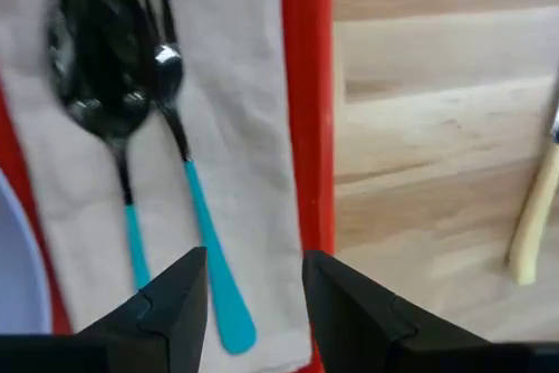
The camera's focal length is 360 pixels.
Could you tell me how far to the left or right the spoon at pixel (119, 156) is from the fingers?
Left 0.058 m

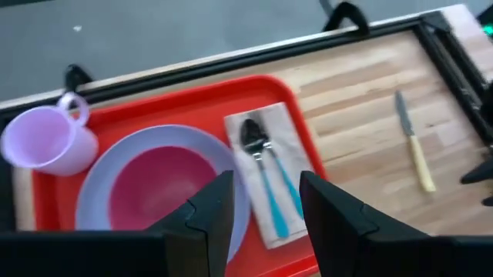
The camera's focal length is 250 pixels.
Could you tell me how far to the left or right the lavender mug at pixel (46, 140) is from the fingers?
Left 0.329 m

